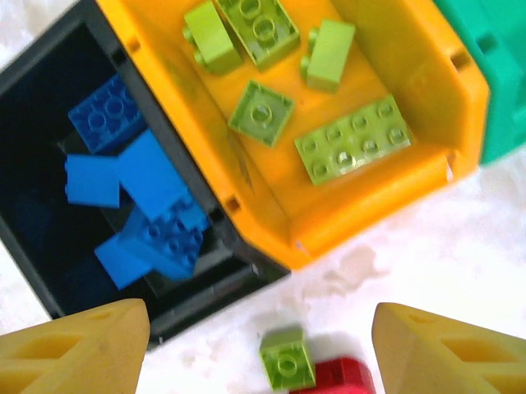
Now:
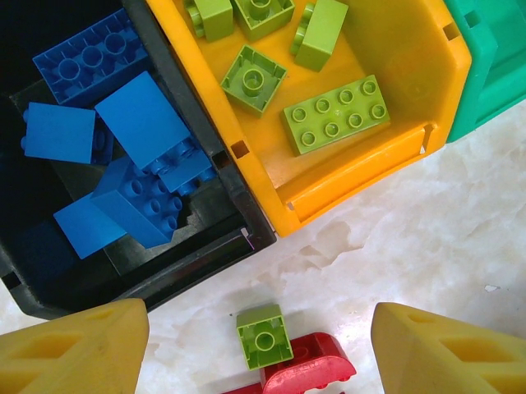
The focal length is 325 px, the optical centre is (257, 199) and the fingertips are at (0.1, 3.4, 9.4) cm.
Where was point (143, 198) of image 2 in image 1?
[162, 238]
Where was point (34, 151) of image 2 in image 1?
[75, 197]
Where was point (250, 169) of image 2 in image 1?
[244, 221]
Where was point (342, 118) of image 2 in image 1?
[356, 146]
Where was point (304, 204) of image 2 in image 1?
[313, 241]
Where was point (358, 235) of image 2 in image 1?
[385, 261]
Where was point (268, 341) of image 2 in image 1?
[289, 365]
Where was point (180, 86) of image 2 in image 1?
[174, 147]
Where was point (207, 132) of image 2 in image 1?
[201, 188]
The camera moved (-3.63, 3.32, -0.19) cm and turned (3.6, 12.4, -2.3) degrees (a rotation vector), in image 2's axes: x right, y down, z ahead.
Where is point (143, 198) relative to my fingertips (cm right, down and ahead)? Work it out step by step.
In image 1: (162, 238)
Lens distortion: small
With the camera's turn undone = (162, 238) rotated by (-3.6, -12.4, 2.3) degrees = (76, 258)
Shift in x = 76 - 143 = -67 px
Pixels from centre = 76 - 257 = -181 px
Depth = (focal length × move right - pixels from centre × move ahead) / shift = (325 × (-3.63) - (-181) × (-0.19)) / (-67) = (-1179.75 - 34.39) / (-67) = -1214.14 / (-67) = 18.1 cm
Right of the camera = (x - centre x) × depth / focal length = (143 - 257) × 18.1 / 325 = -6.3 cm
Down from the camera = (y - centre y) × depth / focal length = (198 - 199) × 18.1 / 325 = -0.1 cm
Offset = (right, down, depth) - fingertips = (-6.3, -0.1, 18.1) - (0.1, 3.4, 9.4) = (-6.4, -3.5, 8.7) cm
Between the fingers? no
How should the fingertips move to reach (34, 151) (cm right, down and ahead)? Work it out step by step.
In image 1: (75, 197)
Lens distortion: small
With the camera's turn undone = (75, 197) rotated by (-3.6, -12.4, 2.3) degrees = (-32, 209)
Shift in x = -32 - 34 = -66 px
Pixels from centre = -32 - 257 = -289 px
Depth = (focal length × move right - pixels from centre × move ahead) / shift = (325 × (-3.63) - (-289) × (-0.19)) / (-66) = (-1179.75 - 54.91) / (-66) = -1234.66 / (-66) = 18.7 cm
Right of the camera = (x - centre x) × depth / focal length = (34 - 257) × 18.7 / 325 = -12.8 cm
Down from the camera = (y - centre y) × depth / focal length = (151 - 199) × 18.7 / 325 = -2.8 cm
Offset = (right, down, depth) - fingertips = (-12.8, -2.8, 18.7) - (0.1, 3.4, 9.4) = (-12.9, -6.2, 9.3) cm
Between the fingers? no
